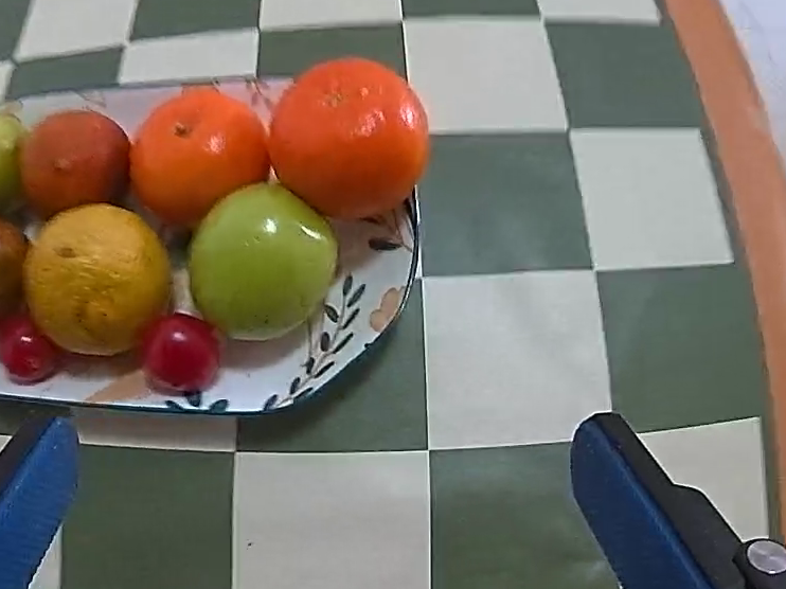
How wide should I open the fingers to get around the green apple at x=265, y=256?
5.3 cm or so.
Now find how far the lemon at x=101, y=280 is from the floral oval plate at x=265, y=376.
roughly 7.6 cm
What's the depth of the small red tomato at x=182, y=347 in this frame?
The camera is 24.4 cm from the small red tomato at x=182, y=347.
